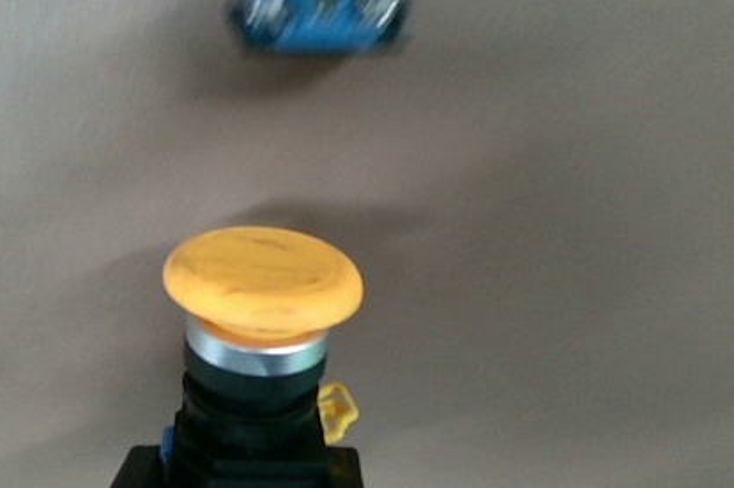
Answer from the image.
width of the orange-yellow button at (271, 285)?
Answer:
4.0 centimeters
